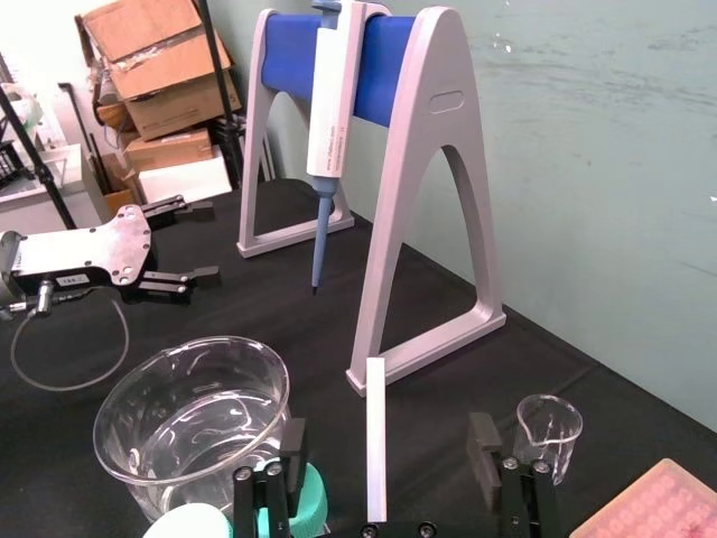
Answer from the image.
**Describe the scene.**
A lab-style workspace with a black-covered table holds a pipette hanging on a grey and blue stand, a large clear glass dish and a small glass beaker. Another robot gripper reaches in from the left, and a pink rack or box sits at the lower right. Cardboard boxes are piled in the background beside a pale green wall.

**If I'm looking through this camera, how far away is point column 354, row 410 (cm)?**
35.5 cm

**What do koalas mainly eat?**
Eucalyptus leaves

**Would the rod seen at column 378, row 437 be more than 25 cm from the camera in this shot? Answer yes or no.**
no

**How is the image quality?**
The scene is well lit and mostly clear, with some overexposed bright areas at the upper left.

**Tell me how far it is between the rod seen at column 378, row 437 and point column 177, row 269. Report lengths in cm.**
46.5 cm

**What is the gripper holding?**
Nothing clearly; its jaws look open.

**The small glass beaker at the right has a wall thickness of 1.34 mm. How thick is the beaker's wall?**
1.34 mm

